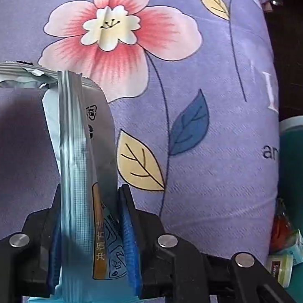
**Tell me the distance from the camera to the light blue snack wrapper near <76, 152>.**
9.7 cm

**pixel <198, 55> vs pixel <184, 185>, which is further away**
Pixel <198, 55>

**the depth at pixel <175, 205>?**
18.2 cm

**Determine the distance from pixel <46, 163> to the light blue snack wrapper near <76, 152>.**
11.2 cm

**Looking at this photo, what's the depth of pixel <151, 37>?**
23.1 cm

**Say the depth of pixel <164, 175>.**
18.9 cm

**Quick one: depth of pixel <46, 163>?**
19.4 cm

